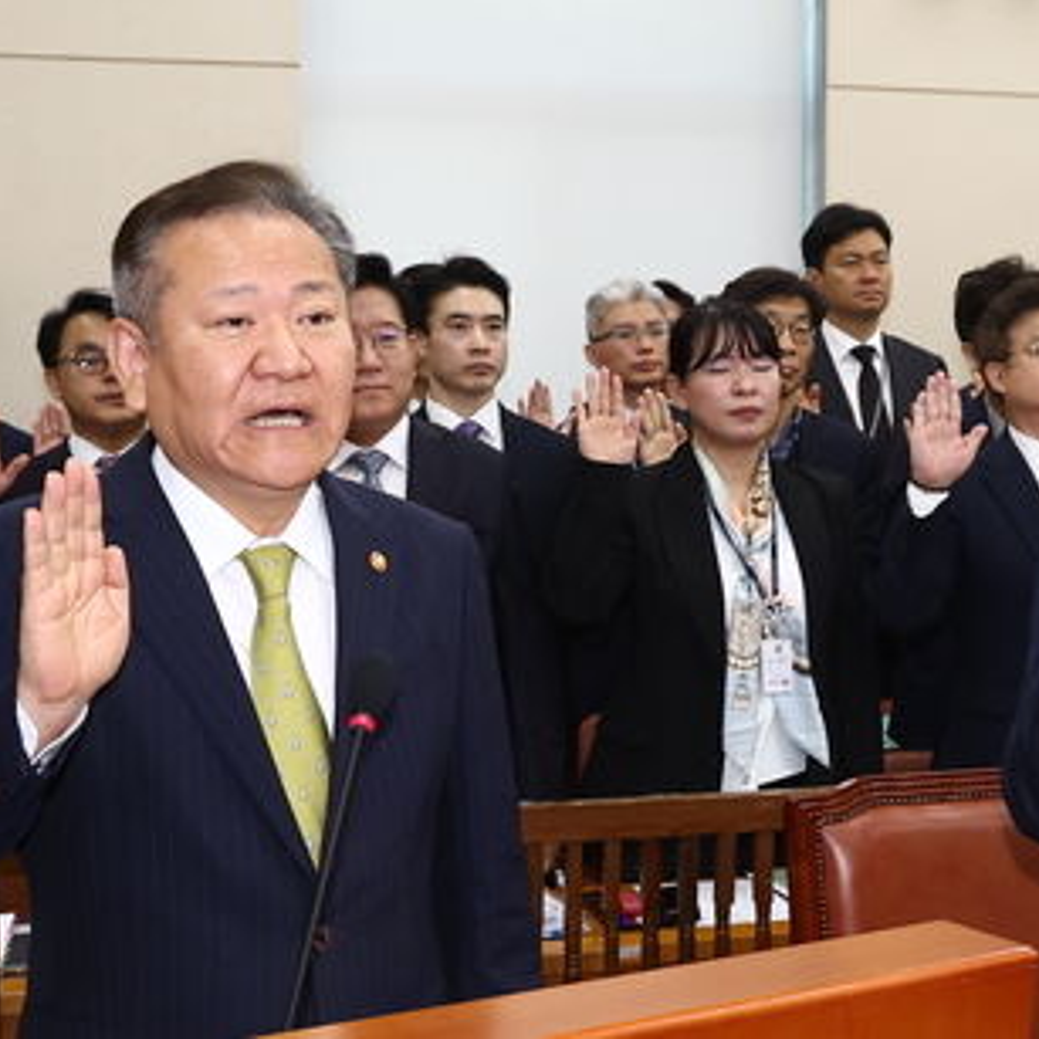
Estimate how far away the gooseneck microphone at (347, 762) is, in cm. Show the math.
Edges: (381, 657), (290, 1029)
True span parallel to the image plane: about 27.6 cm
Span in the image = sqrt((381 - 290)^2 + (1029 - 657)^2) = 383 px
Focal length: about 2050 px
Distance from the camera = focal length * true span / span in the image = 2050 * 27.6 / 383 = 147.7 cm
